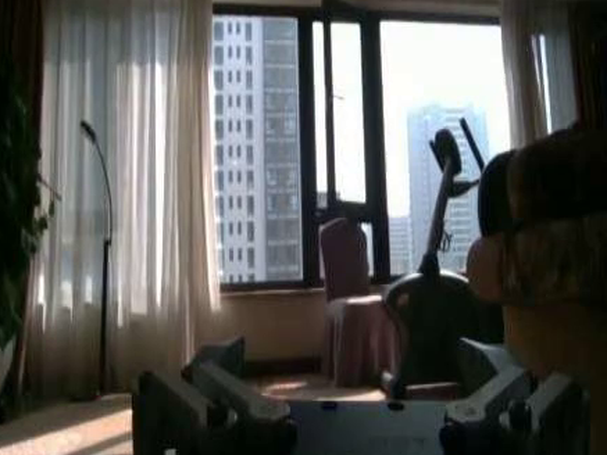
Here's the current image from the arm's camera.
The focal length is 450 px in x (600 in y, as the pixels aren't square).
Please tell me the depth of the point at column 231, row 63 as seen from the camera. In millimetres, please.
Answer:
3851 millimetres
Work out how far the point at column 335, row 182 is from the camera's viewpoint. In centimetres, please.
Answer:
363 centimetres
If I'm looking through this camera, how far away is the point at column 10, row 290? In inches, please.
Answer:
106 inches
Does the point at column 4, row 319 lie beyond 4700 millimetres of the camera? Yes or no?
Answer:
no
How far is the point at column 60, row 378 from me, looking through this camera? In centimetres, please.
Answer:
331 centimetres
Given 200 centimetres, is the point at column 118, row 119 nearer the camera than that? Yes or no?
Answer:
no
